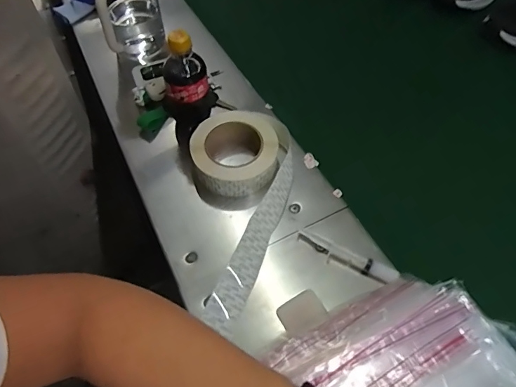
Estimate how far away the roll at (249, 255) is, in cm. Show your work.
Opposite edges: (216, 114), (227, 337)
Physical size ~ 28.7 cm
Size in pixels = sqrt((227 - 216)**2 + (337 - 114)**2) = 223 px
Focal length ~ 390 px
Depth = focal length * physical size / size in pixels = 390 * 28.7 / 223 = 50.2 cm
